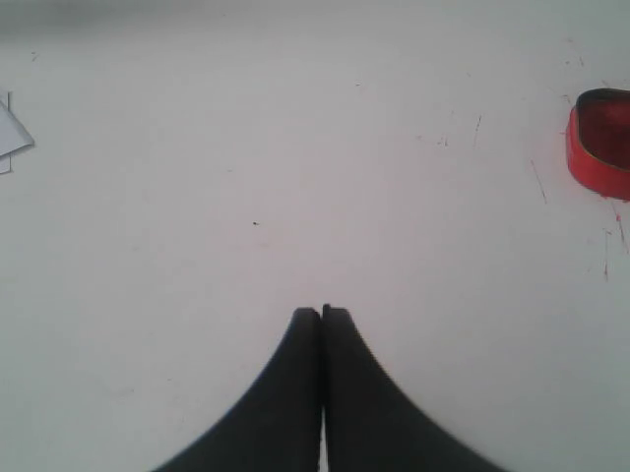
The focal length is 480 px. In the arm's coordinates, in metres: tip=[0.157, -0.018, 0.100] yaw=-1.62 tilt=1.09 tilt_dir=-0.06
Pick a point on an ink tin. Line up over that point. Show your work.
Ink tin: at (602, 143)
Spot straight below the gripper: (314, 464)
Error right in the image ≈ 0.189 m
Error up in the image ≈ 0.192 m
Image right, in the arm's axes = (cos(yaw), sin(yaw)) = (cos(-1.62), sin(-1.62)) = (-0.049, -0.999)
Image up, in the arm's axes = (-sin(yaw), cos(yaw)) = (0.999, -0.049)
Move = error right * image right + error up * image up = 0.189 * (-0.049, -0.999) + 0.192 * (0.999, -0.049) = (0.183, -0.198) m
New position = tip + move = (0.157, -0.018) + (0.183, -0.198) = (0.340, -0.216) m
Distance to move = sqrt(0.183^2 + (-0.198)^2) = 0.270 m
Lined up to begin with (within 0.02 m)? 0.270 >= 0.02, so no
